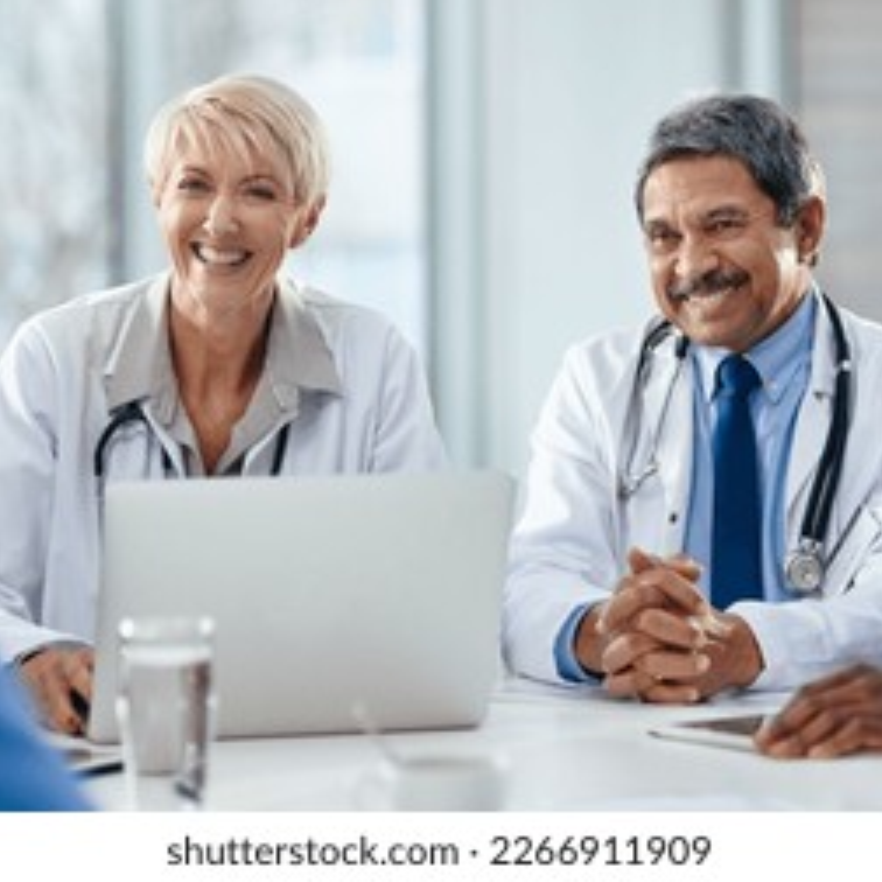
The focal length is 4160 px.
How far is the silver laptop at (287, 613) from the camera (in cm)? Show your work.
Opposite edges: (98, 613), (503, 597)
Actual size: about 35.1 cm
Apparent size = sqrt((503 - 98)^2 + (613 - 597)^2) = 405 px
Depth = focal length * actual size / apparent size = 4160 * 35.1 / 405 = 360.5 cm
